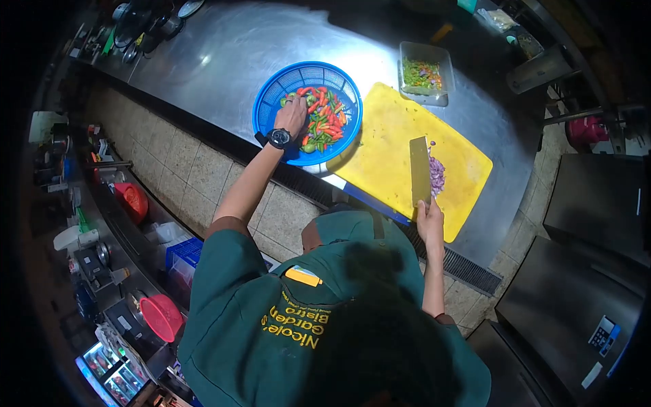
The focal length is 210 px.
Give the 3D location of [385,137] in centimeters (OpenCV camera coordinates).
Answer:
(16.1, -17.9, 53.2)

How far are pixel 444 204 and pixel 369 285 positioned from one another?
15.66 inches

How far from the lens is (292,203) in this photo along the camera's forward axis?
1423 mm

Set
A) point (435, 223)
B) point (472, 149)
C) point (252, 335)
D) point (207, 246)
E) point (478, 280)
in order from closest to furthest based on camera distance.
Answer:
point (252, 335) → point (207, 246) → point (435, 223) → point (472, 149) → point (478, 280)

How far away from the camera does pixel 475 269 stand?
51.66 inches

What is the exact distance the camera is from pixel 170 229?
1.351 meters

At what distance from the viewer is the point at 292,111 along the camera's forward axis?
47.6 centimetres

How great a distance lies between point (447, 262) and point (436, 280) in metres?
1.165

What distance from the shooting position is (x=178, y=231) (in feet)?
4.670

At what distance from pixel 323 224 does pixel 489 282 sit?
174.0 centimetres

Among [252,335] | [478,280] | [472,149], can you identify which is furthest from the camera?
[478,280]

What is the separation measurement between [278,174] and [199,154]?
2.533 feet

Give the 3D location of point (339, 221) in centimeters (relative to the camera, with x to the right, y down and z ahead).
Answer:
(3.4, 4.3, 51.1)

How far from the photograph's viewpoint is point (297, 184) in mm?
1379

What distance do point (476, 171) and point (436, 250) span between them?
0.303 metres

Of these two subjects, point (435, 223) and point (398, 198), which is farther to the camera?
point (398, 198)

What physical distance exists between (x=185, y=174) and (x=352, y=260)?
1.783m

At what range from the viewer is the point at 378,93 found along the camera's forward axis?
20.35 inches

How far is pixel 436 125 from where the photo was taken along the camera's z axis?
505mm

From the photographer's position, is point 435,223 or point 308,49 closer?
point 435,223

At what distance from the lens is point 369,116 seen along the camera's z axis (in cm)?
53.6

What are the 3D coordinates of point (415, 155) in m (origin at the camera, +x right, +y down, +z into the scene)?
(0.238, -0.128, 0.513)
